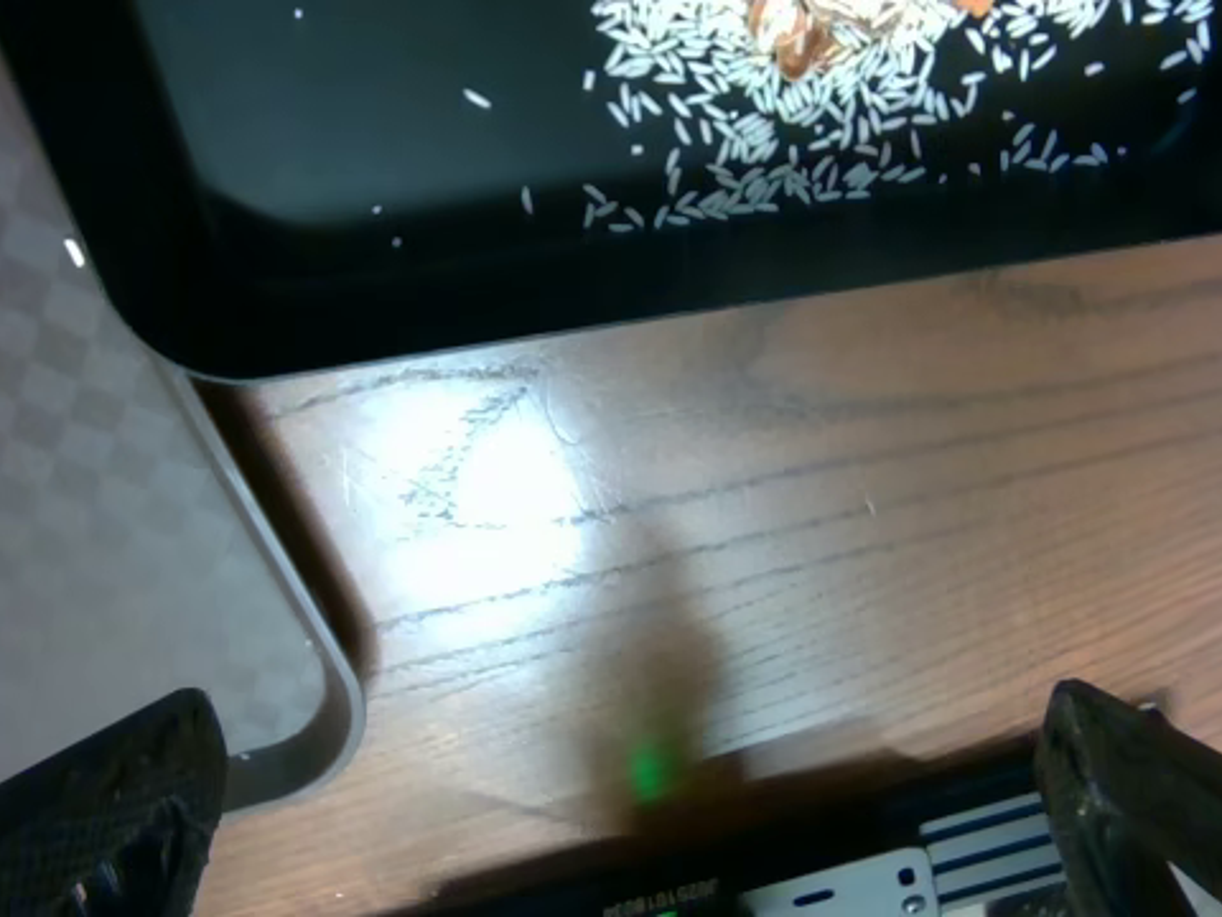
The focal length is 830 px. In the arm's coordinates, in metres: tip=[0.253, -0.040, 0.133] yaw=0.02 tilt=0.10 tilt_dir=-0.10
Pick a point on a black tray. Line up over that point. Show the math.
Black tray: at (204, 98)
Spot straight below the gripper: (561, 352)
Offset right in the image ≈ -0.081 m
Offset up in the image ≈ 0.066 m
Image right, in the arm's axes = (cos(yaw), sin(yaw)) = (cos(0.02), sin(0.02)) = (1.000, 0.020)
Image up, in the arm's axes = (-sin(yaw), cos(yaw)) = (-0.020, 1.000)
Move = offset right × image right + offset up × image up = -0.081 × (1.000, 0.020) + 0.066 × (-0.020, 1.000) = (-0.082, 0.064) m
Goal = tip + move = (0.253, -0.040) + (-0.082, 0.064) = (0.171, 0.024) m
Distance to move = √((-0.082)² + 0.064²) = 0.104 m
Already lined up (within 0.02 m)? 0.104 ≥ 0.02, so no
